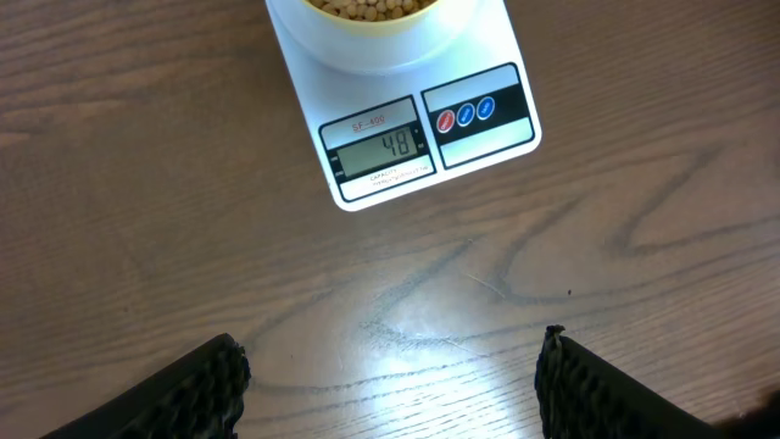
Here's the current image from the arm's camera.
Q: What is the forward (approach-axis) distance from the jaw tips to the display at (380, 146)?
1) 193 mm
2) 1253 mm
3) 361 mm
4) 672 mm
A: 1
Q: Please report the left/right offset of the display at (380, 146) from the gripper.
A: 9 mm left.
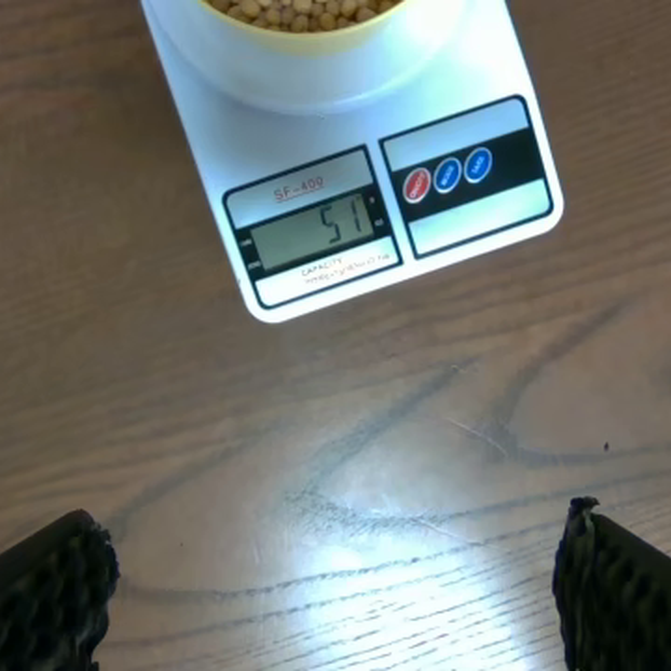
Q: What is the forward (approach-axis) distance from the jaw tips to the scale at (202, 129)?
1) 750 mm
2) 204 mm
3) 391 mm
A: 2
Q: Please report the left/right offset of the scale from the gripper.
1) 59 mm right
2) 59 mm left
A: 2
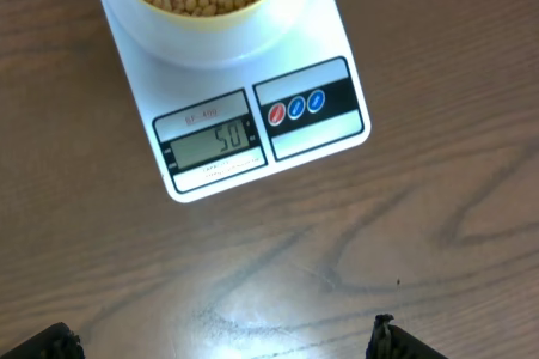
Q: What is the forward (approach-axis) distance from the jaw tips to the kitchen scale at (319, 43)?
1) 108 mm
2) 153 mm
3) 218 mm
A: 3
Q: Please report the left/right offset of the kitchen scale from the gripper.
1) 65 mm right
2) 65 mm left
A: 1
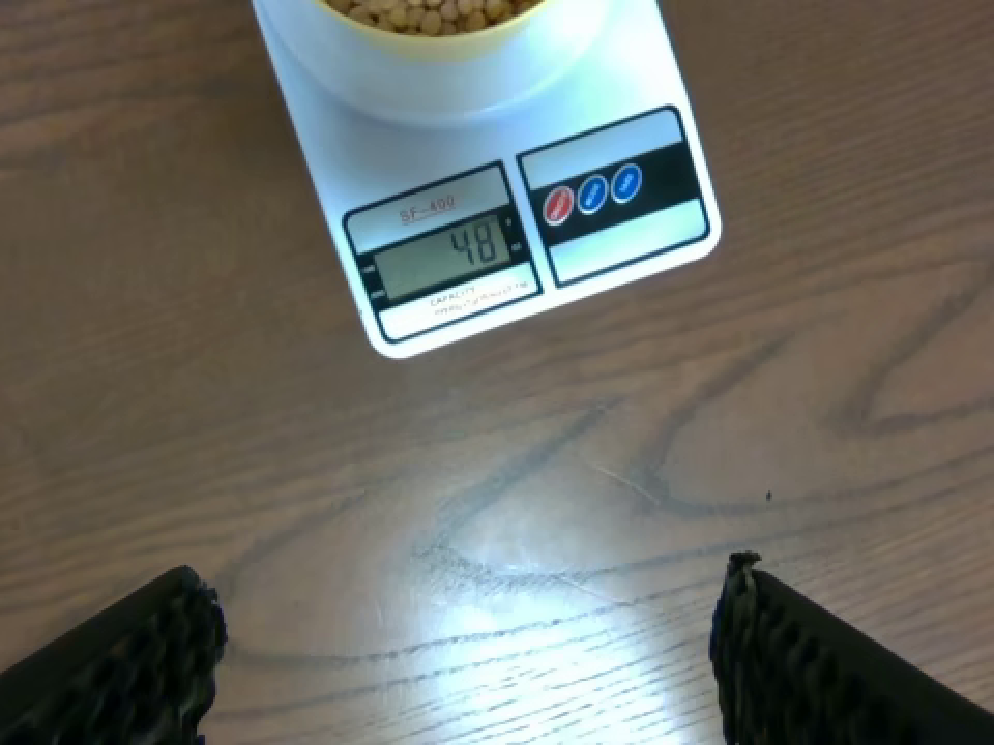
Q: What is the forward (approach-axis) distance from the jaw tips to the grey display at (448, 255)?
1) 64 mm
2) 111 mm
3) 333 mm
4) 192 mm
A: 4
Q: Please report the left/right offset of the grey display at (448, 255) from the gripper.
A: 9 mm left.
